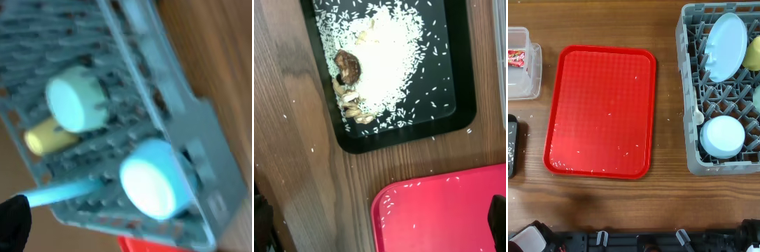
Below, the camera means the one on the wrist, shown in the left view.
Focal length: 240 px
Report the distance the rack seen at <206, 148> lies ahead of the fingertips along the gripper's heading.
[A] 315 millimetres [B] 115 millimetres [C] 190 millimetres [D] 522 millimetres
[C] 190 millimetres
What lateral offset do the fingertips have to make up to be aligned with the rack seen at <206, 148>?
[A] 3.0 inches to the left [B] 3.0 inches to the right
[B] 3.0 inches to the right
